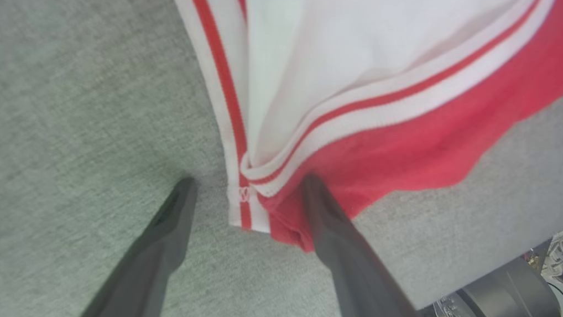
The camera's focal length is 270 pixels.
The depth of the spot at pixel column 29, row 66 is 7.0 cm.
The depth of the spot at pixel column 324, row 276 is 13.0 cm.
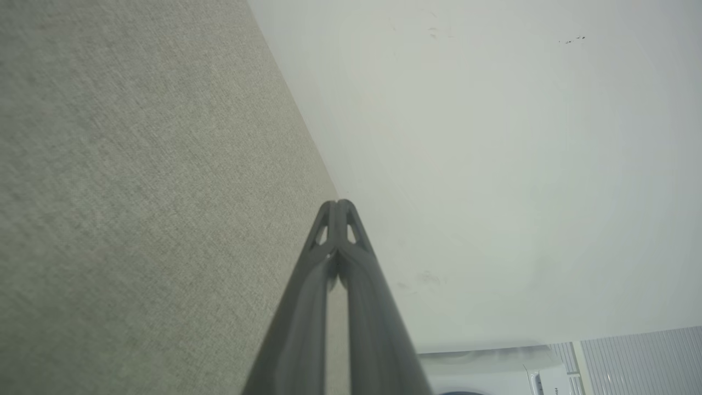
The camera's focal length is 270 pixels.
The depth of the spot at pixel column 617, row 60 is 49.4 cm.
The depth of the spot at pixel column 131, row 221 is 14.1 cm.
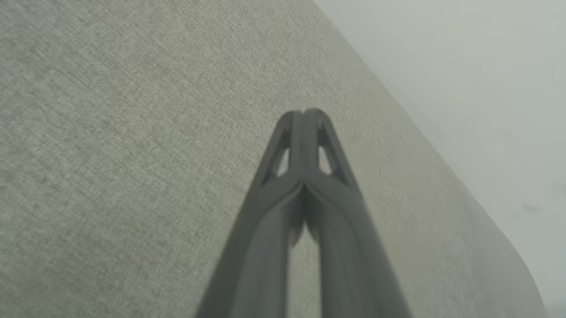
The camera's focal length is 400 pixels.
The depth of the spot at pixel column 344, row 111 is 33.8 cm.
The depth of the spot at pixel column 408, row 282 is 30.7 cm.
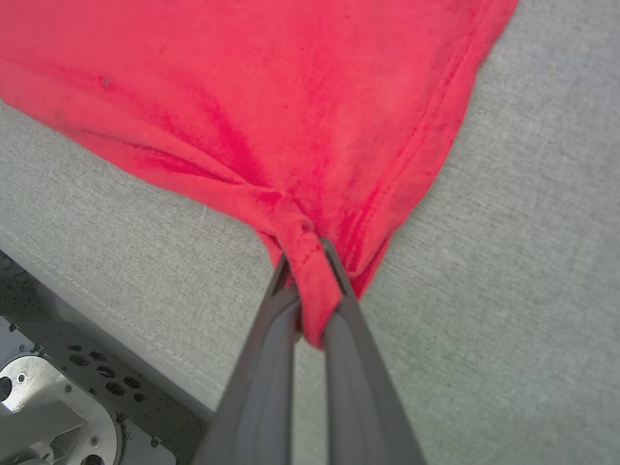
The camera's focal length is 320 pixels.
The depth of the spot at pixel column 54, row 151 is 16.8 cm.
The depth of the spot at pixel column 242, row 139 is 14.7 cm.
